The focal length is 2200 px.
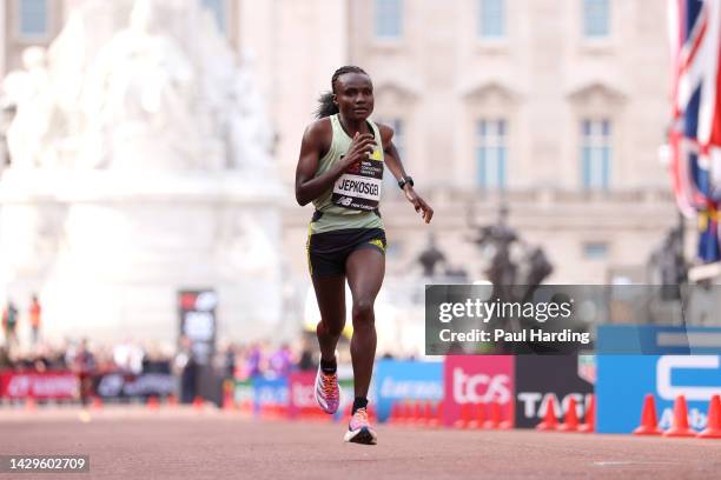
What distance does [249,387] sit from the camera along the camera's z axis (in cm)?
4222

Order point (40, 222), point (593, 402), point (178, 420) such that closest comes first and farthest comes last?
point (593, 402) < point (178, 420) < point (40, 222)

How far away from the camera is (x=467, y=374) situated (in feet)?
89.7

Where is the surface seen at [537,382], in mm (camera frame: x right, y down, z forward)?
(2127, 1717, 26359)

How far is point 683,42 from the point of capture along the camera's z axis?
1442 inches

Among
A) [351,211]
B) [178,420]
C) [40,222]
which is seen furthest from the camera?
[40,222]

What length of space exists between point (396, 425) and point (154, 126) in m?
29.4

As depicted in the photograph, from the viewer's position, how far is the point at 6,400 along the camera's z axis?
4672cm

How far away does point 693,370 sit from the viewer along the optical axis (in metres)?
21.9

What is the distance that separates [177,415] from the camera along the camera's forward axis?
3922 centimetres

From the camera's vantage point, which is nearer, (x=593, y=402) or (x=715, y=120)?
(x=593, y=402)

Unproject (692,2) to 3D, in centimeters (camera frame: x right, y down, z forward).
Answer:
(554, -396, 3669)

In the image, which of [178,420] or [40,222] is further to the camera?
[40,222]

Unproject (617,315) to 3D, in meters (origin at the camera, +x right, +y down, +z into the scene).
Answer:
(2.25, 0.67, 19.23)

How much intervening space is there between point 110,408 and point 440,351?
3056cm

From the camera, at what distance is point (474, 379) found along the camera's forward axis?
27.3m

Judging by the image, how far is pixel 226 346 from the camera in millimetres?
53000

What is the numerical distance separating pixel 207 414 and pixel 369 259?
25691mm

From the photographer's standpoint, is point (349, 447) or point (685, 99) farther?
point (685, 99)

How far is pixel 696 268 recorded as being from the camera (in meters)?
55.1

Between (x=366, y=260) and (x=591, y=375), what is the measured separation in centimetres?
1176

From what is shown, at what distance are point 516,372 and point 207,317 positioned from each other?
22.7 meters

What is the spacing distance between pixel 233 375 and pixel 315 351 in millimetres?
6719
